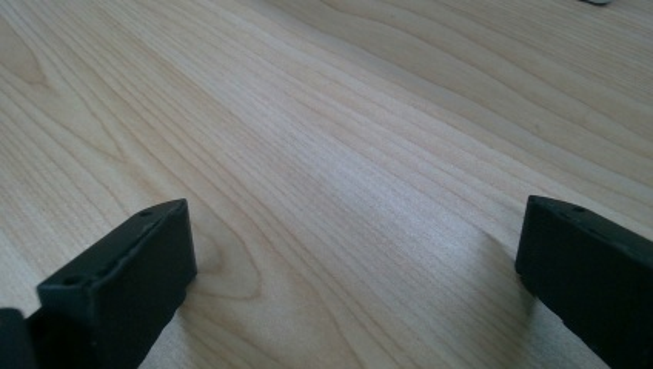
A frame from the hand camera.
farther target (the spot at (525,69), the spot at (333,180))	spot at (525,69)
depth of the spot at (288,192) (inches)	4.2
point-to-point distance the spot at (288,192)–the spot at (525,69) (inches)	4.2
